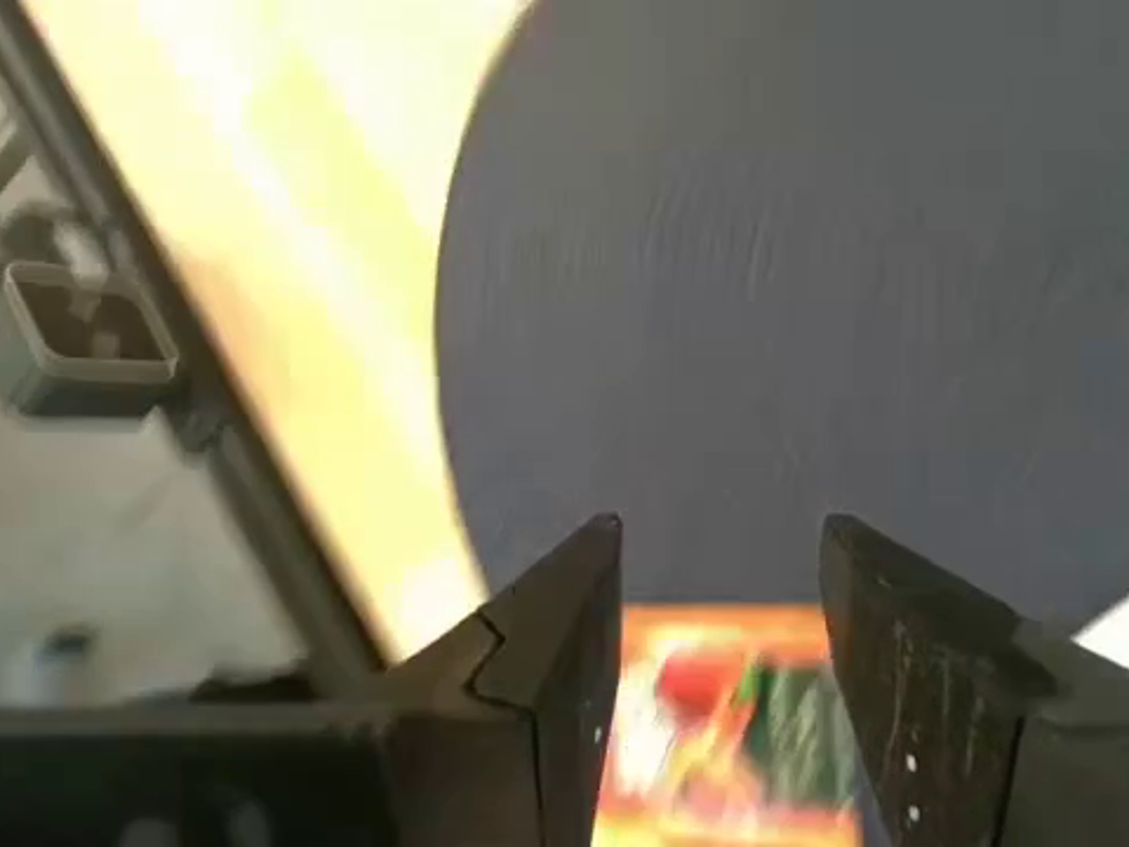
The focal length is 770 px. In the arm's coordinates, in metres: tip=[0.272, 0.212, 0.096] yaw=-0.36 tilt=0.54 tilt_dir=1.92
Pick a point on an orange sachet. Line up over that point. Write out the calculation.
Orange sachet: at (725, 709)
Going straight down, the gripper lands at: (846, 506)
Gap right in the image ≈ -0.033 m
Gap up in the image ≈ -0.057 m
Image right, in the arm's axes = (cos(yaw), sin(yaw)) = (cos(-0.36), sin(-0.36)) = (0.936, -0.352)
Image up, in the arm's axes = (-sin(yaw), cos(yaw)) = (0.352, 0.936)
Move = gap right × image right + gap up × image up = -0.033 × (0.936, -0.352) + (-0.057) × (0.352, 0.936) = (-0.051, -0.042) m
New position = tip + move = (0.272, 0.212) + (-0.051, -0.042) = (0.221, 0.170) m
Distance to move = √((-0.051)² + (-0.042)²) = 0.066 m
Lined up before moving (within 0.02 m)? 0.066 ≥ 0.02, so no
